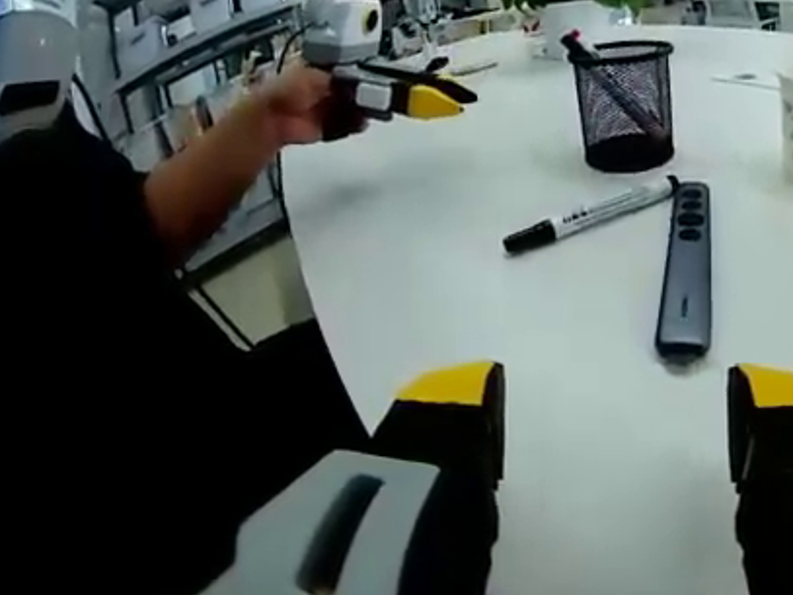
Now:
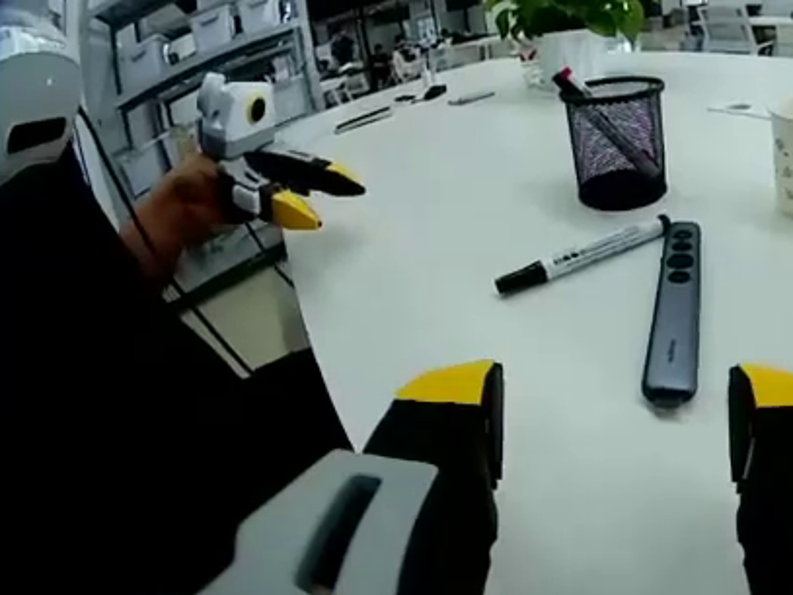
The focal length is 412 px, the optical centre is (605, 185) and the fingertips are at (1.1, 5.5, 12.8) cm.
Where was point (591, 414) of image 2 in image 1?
[601, 373]
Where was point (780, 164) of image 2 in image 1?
[788, 128]
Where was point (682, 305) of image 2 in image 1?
[694, 262]
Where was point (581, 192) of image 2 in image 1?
[588, 155]
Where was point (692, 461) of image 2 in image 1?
[701, 428]
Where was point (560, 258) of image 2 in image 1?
[568, 217]
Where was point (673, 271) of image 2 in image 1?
[684, 229]
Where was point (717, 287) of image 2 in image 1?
[728, 246]
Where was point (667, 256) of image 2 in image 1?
[677, 214]
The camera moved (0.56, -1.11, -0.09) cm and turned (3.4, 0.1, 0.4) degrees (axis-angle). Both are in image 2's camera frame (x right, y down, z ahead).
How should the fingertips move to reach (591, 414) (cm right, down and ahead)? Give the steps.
Same point in image 1: (601, 373)
Lens distortion: too large to triangulate
Depth ≈ 16.7 cm
Right of the camera ≈ -0.6 cm
Down from the camera ≈ 10.5 cm
Offset = (right, down, depth) - fingertips = (-0.6, 10.5, 16.7) - (1.1, 5.5, 12.8) = (-1.7, 5.0, 3.9) cm
Between the fingers? no
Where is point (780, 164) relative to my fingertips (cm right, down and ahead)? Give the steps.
Same point in image 1: (788, 128)
Lens distortion: too large to triangulate
Depth ≈ 29.2 cm
Right of the camera ≈ 13.3 cm
Down from the camera ≈ -1.5 cm
Offset = (right, down, depth) - fingertips = (13.3, -1.5, 29.2) - (1.1, 5.5, 12.8) = (12.2, -7.0, 16.4) cm
Between the fingers? no
